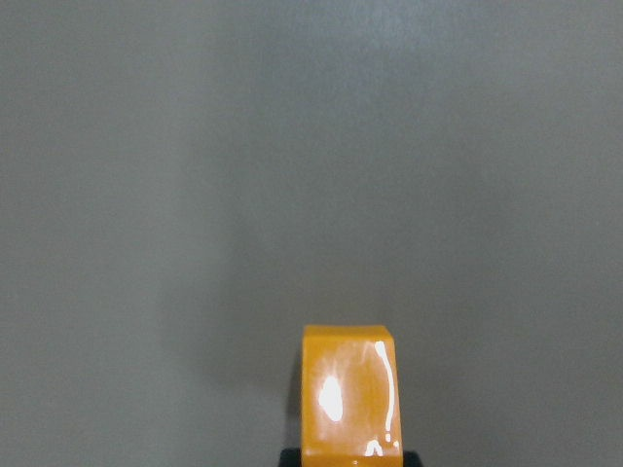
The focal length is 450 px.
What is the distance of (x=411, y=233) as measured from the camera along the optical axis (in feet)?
0.62

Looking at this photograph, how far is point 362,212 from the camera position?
18.9 cm

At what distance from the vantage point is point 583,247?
0.19m

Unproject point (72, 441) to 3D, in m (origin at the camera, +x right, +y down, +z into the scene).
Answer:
(-0.102, 0.090, 0.191)

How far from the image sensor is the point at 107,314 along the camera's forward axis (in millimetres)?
191

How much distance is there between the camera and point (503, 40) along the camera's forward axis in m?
0.19

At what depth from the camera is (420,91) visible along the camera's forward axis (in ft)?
0.62

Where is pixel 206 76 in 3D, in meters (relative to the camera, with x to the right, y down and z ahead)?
(-0.044, -0.066, 0.189)

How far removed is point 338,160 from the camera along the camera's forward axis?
189 millimetres

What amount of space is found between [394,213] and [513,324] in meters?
0.07

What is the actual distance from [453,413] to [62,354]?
16.8 centimetres

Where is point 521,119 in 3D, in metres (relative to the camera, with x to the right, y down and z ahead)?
(0.088, -0.047, 0.188)

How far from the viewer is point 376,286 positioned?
0.19 meters

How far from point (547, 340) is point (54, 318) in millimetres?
210

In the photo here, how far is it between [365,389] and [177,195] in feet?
0.36

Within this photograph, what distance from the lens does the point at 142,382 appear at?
0.627ft

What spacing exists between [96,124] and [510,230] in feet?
0.59

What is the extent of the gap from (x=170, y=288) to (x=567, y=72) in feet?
0.62
